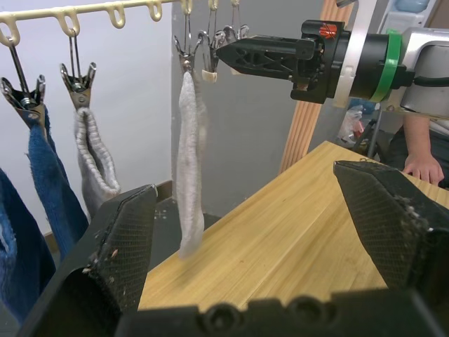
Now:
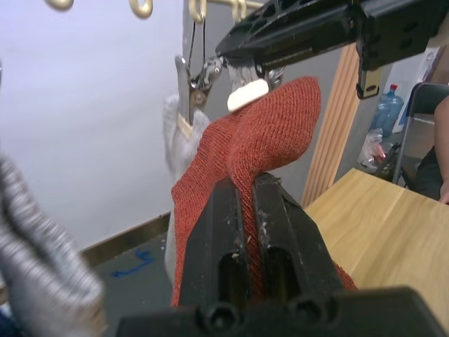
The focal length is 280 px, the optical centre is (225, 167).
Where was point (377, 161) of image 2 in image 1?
[356, 137]
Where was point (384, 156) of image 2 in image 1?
[362, 131]
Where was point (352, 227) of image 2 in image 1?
[319, 188]
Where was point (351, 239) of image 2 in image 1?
[317, 197]
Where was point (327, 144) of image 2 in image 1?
[301, 119]
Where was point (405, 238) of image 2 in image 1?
hidden
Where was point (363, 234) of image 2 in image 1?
[327, 194]
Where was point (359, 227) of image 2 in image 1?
[325, 188]
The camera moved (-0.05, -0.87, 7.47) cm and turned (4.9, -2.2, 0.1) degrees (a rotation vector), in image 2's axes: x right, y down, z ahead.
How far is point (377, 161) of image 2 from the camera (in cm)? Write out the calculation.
In image 1: (356, 137)
Lens distortion: small
With the camera's turn undone = (356, 137) rotated by (-4.9, 2.2, -0.1) degrees = (369, 160)
Shift in x = 369 − 377 = -8 px, too small to triangulate
Depth ≈ 127.1 cm
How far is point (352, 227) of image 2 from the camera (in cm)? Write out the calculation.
In image 1: (319, 188)
Lens distortion: small
With the camera's turn undone = (319, 188) rotated by (-4.9, 2.2, -0.1) degrees = (332, 213)
Shift in x = 332 − 352 = -20 px
Pixels from centre = 332 − 225 = 107 px
Depth = (focal length × move right − pixels from centre × move ahead) / shift = (280 × (-0.05) − 107 × 7.47) / (-20) = (-14 − 799.29) / (-20) = -813.29 / (-20) = 40.7 cm
